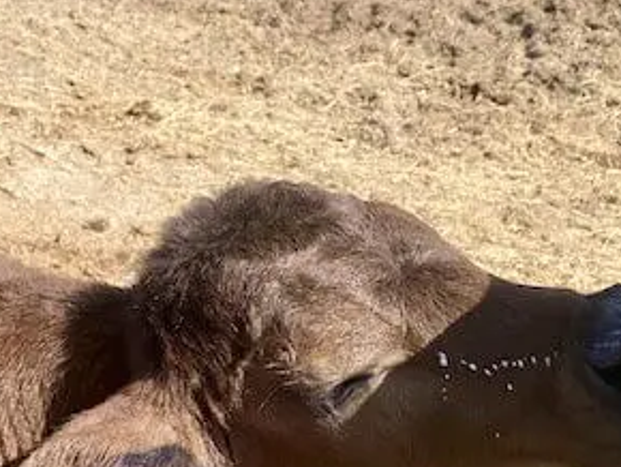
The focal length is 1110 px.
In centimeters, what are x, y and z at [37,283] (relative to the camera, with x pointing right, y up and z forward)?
(-65, -12, 262)

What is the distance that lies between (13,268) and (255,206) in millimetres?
795

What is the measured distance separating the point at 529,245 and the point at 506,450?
140 inches

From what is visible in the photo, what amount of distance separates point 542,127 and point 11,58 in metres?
3.45

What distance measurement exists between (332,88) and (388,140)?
2.60 feet

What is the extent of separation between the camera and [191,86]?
7189mm

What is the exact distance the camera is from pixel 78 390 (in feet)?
7.74

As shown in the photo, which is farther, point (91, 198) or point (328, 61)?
point (328, 61)

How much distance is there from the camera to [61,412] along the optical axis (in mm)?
2346

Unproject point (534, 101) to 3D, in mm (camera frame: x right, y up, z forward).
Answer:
(1439, 843, 7247)

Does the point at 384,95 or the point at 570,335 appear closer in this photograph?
the point at 570,335

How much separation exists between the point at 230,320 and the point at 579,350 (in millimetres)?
677

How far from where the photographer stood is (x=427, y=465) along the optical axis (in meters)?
2.26

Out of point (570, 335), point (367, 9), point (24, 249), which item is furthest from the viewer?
point (367, 9)

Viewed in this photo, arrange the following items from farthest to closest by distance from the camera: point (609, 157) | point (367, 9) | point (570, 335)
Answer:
point (367, 9), point (609, 157), point (570, 335)

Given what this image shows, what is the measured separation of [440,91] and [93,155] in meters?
2.41

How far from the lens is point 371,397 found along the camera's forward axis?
220cm

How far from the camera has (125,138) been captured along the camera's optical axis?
640 cm

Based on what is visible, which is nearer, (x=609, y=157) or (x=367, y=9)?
(x=609, y=157)

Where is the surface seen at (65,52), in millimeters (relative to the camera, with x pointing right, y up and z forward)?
(-1653, 1215, 7495)

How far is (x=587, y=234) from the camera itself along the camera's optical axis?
19.1ft

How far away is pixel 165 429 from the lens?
83.2 inches

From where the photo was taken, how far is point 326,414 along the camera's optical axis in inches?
86.2
